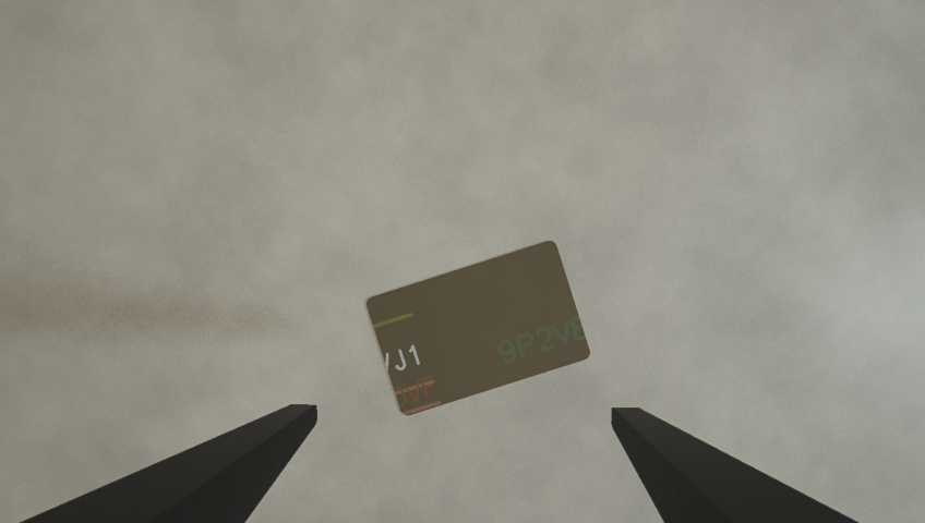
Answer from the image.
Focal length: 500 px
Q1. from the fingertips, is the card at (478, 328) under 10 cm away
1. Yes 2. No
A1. 1.

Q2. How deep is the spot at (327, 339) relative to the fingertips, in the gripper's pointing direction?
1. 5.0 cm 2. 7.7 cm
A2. 2.

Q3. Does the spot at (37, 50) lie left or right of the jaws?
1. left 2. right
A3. 1.

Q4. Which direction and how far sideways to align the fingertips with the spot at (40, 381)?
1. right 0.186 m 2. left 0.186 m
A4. 2.

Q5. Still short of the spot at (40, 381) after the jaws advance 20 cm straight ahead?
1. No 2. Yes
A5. 1.

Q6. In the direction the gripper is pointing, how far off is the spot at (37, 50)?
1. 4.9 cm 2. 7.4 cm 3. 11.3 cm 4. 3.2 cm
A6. 2.

